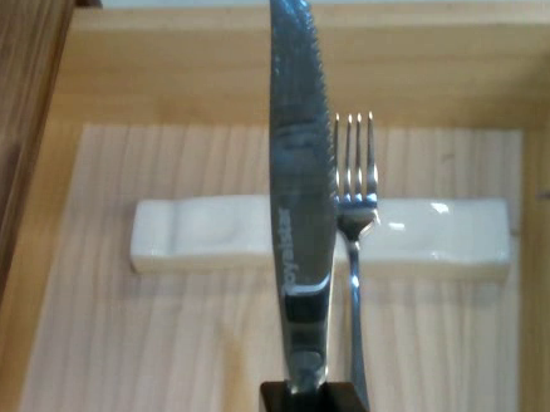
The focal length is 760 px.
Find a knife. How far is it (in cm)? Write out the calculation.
Pixel: (303, 156)
Endpoints: (270, 194), (334, 194)
Span in pixels = 334 - 270 = 64 px
True span ≈ 1.3 cm
Depth = focal length * true span / span in pixels = 760 * 1.3 / 64 = 15.4 cm
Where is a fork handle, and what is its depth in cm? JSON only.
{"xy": [353, 245], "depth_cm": 42.2}
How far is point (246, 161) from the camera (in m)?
0.480
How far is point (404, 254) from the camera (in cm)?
41.5
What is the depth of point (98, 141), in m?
0.509
